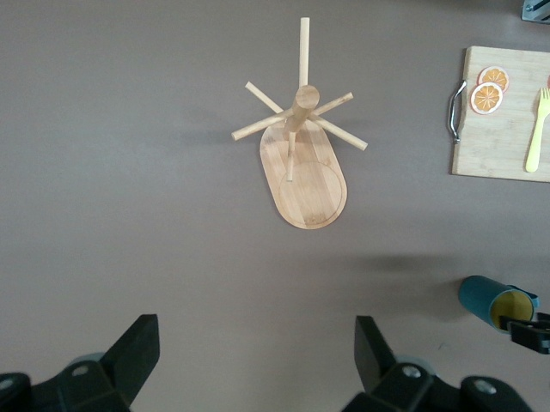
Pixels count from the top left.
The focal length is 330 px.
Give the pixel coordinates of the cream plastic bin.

Not in this picture.

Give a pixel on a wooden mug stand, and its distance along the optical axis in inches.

x=302, y=145, 24.3 in

